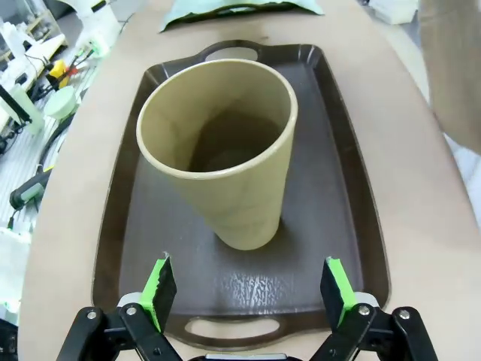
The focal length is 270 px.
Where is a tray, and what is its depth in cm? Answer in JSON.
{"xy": [226, 283], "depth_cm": 24.8}
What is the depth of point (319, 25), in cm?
45.2
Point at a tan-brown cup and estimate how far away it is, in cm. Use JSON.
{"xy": [216, 125], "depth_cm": 20.9}
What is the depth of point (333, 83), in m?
0.322
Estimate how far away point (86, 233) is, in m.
0.301
